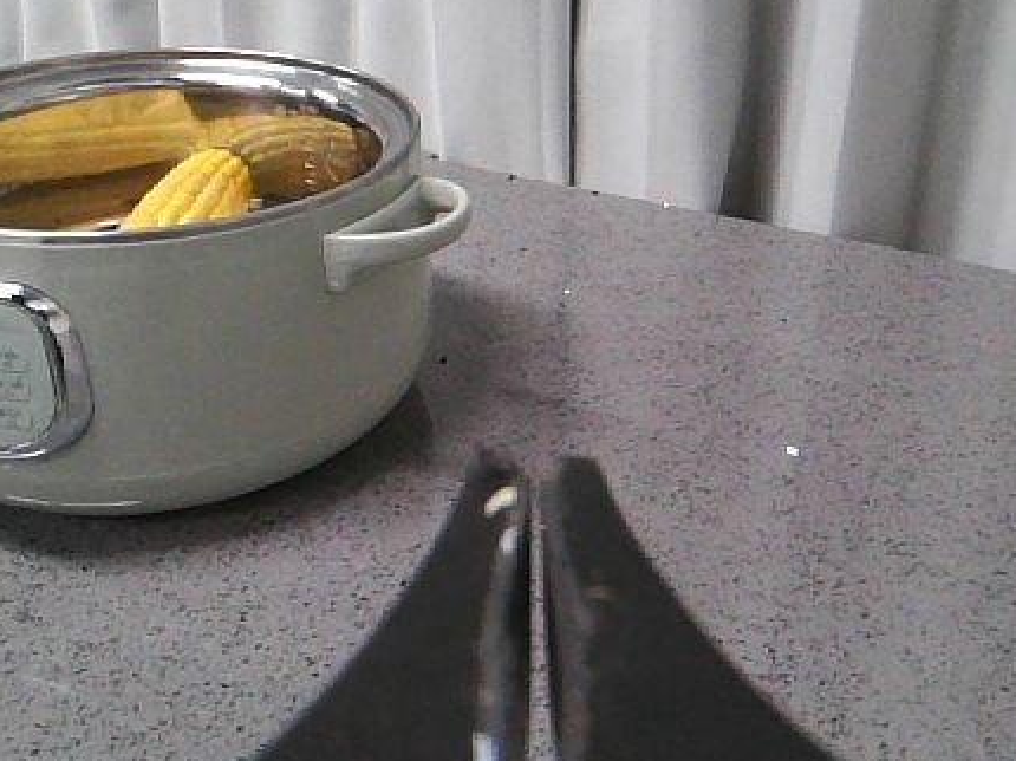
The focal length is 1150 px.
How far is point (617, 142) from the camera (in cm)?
80.4
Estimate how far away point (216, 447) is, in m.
0.449
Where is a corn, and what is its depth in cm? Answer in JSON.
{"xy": [124, 128], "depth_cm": 60.7}
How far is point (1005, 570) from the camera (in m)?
0.457
